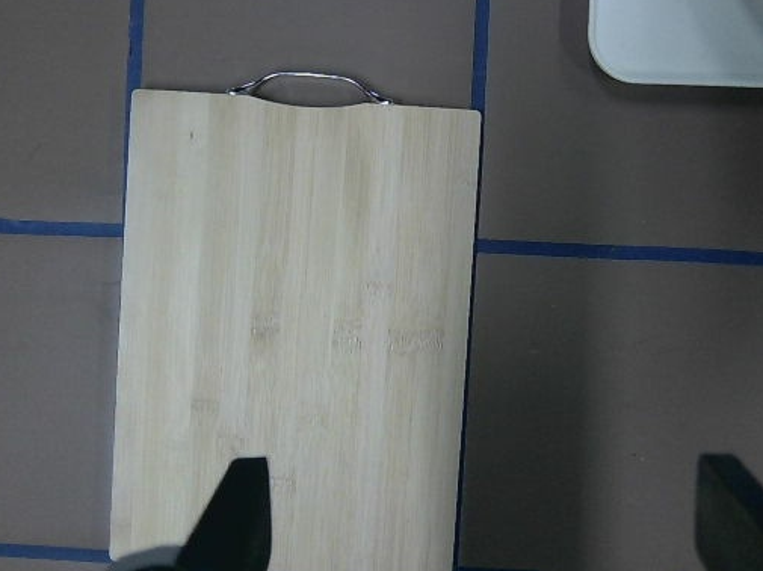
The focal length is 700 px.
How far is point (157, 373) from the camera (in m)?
0.493
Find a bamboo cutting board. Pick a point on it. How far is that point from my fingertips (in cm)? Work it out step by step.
Where the fingertips would meet: at (476, 474), depth ~ 16.0 cm
Bamboo cutting board: at (299, 236), depth ~ 49.0 cm
Forward = object depth - fingertip depth = 49.0 - 16.0 = 33.0 cm
Right of the fingertips ~ -9.8 cm
Down from the fingertips ~ -4.8 cm
Distance = sqrt(forward**2 + right**2 + down**2) = sqrt(33.0**2 + (-9.8)**2 + (-4.8)**2) = 34.8 cm
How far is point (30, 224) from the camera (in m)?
0.498
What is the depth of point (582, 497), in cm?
50.6
